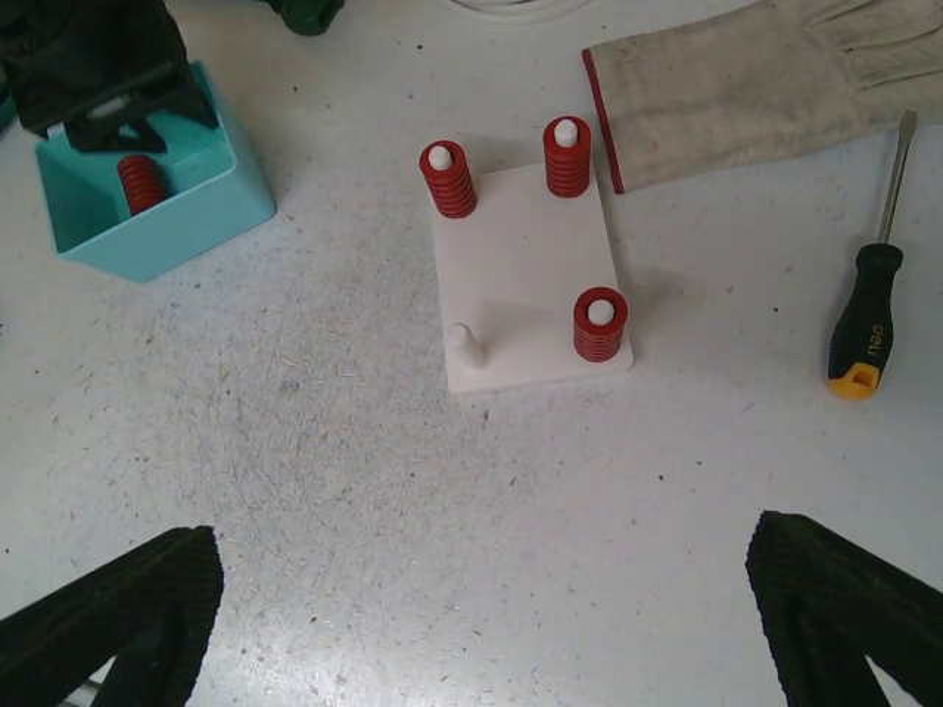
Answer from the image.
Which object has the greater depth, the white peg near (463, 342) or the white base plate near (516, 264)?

the white base plate

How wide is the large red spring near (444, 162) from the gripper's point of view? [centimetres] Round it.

3 centimetres

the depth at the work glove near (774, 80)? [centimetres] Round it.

39 centimetres

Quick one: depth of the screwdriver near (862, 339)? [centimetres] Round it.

33 centimetres

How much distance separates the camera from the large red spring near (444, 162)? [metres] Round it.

0.36 metres

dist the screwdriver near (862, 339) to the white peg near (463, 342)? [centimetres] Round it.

23 centimetres

